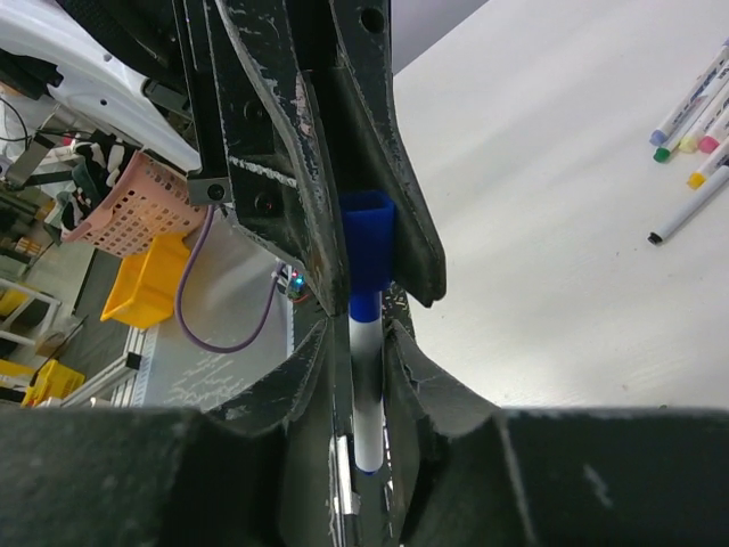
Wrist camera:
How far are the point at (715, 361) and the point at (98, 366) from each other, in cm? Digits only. 362.7
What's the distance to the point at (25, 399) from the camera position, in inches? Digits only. 124.0
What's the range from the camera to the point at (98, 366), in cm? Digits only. 315.5
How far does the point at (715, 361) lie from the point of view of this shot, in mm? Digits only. 277
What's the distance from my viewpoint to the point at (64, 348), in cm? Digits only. 390.0
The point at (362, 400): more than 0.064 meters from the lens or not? Yes
